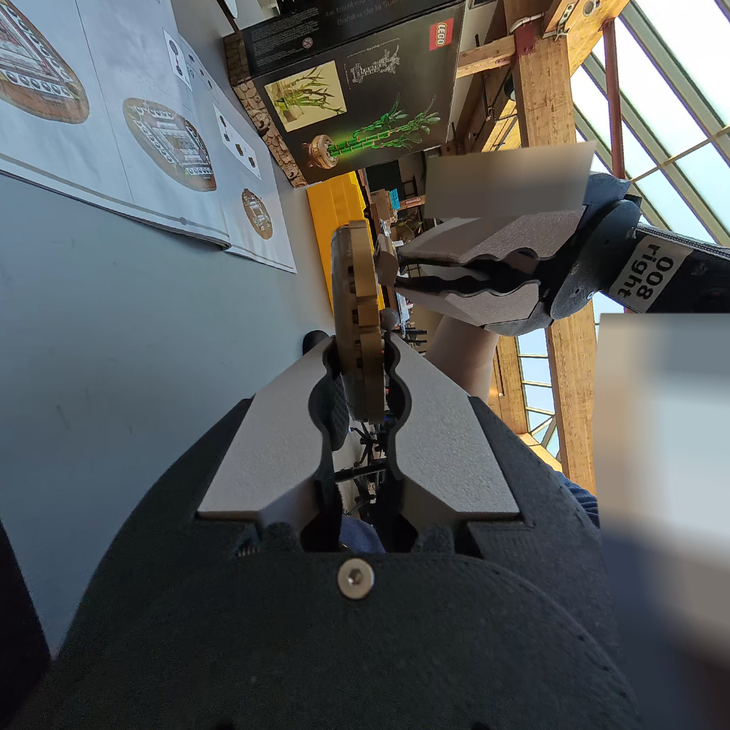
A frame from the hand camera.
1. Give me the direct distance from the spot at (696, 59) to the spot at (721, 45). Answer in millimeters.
roughly 274 mm
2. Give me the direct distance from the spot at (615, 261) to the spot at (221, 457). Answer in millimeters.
roughly 243 mm
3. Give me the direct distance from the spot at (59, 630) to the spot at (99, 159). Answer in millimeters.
roughly 211 mm
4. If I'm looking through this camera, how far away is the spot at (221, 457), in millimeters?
76 mm or so.
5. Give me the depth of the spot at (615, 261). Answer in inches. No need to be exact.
Roughly 8 in from the viewpoint.
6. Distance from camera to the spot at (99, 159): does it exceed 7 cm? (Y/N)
Y
